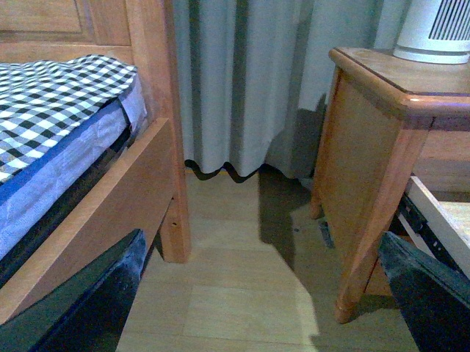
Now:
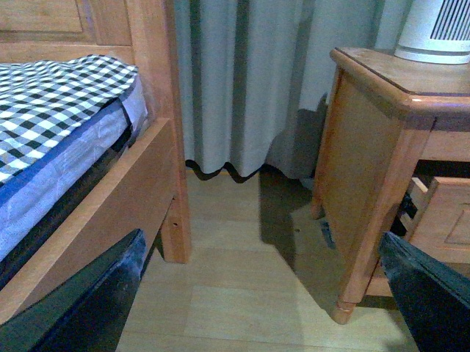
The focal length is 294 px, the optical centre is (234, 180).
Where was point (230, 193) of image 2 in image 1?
[230, 193]
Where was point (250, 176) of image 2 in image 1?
[250, 176]
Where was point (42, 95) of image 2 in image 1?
[41, 95]
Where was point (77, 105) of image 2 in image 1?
[76, 105]
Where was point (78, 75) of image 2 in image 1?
[78, 75]
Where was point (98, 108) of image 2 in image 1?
[97, 107]
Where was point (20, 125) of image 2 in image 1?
[19, 124]
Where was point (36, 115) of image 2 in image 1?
[35, 115]
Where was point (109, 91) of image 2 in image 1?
[108, 91]
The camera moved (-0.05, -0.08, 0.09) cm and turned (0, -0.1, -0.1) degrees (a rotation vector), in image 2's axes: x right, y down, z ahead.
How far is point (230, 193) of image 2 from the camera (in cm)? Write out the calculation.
Same point in image 1: (230, 193)
Lens distortion: small
Without the rotation = (230, 193) rotated by (0, 0.1, 0.1) degrees = (230, 193)
Parallax in x = 230 − 230 = 0 px, too small to triangulate
Estimated depth ≈ 101.7 cm
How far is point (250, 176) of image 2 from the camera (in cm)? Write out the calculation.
Same point in image 1: (250, 176)
Lens distortion: small
Without the rotation = (250, 176) rotated by (0, 0.1, 0.1) degrees = (251, 176)
Parallax in x = 251 − 250 = 1 px, too small to triangulate
Estimated depth ≈ 111.7 cm
